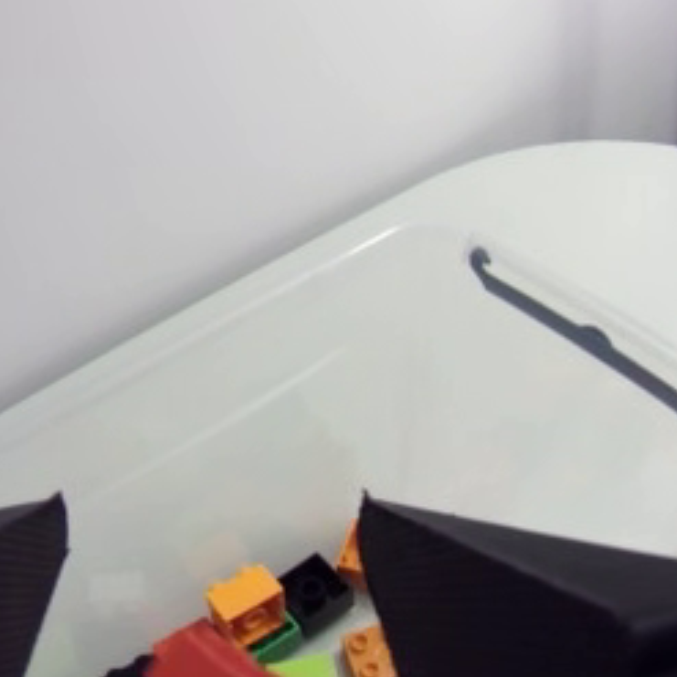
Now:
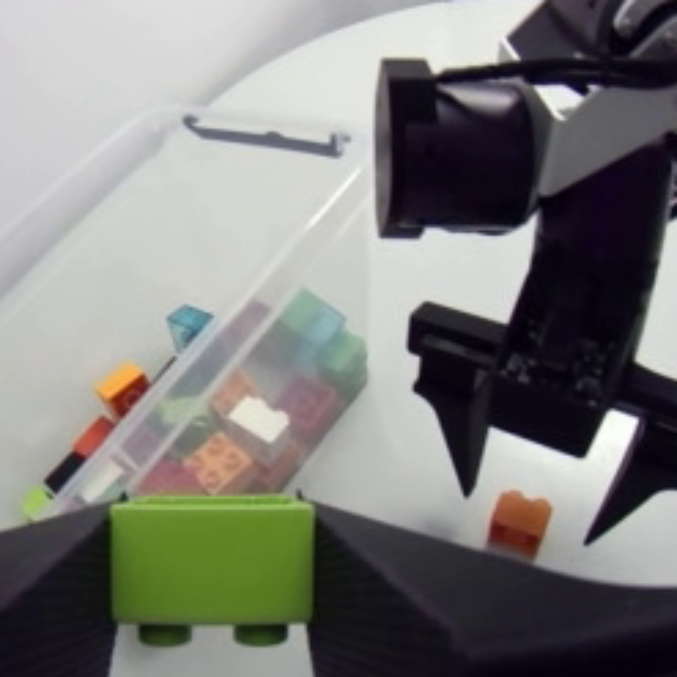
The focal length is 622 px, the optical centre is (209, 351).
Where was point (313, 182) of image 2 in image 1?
[630, 428]
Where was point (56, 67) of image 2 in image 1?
[259, 87]
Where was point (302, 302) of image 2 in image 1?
hidden
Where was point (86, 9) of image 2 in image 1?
[314, 27]
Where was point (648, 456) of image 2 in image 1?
out of view
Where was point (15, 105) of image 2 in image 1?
[195, 119]
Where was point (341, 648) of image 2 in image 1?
on the gripper
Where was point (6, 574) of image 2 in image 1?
on the gripper
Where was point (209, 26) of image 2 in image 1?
[440, 94]
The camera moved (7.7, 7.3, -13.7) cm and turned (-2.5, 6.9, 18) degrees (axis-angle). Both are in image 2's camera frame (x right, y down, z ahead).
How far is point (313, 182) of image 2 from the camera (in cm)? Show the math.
Match in image 1: (630, 428)
Lens distortion: too large to triangulate
Depth by eye: about 35.6 cm
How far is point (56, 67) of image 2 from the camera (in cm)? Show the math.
Match in image 1: (259, 87)
Lens distortion: too large to triangulate
Depth by eye: about 60.9 cm
